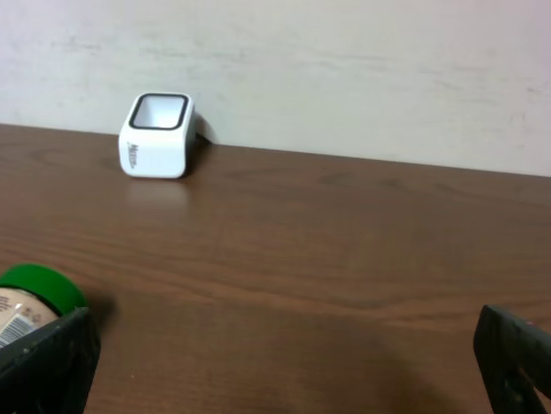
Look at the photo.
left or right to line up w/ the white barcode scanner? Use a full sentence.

The side of the gripper that the white barcode scanner is on is the left.

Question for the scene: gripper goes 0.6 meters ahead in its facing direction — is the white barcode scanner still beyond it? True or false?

false

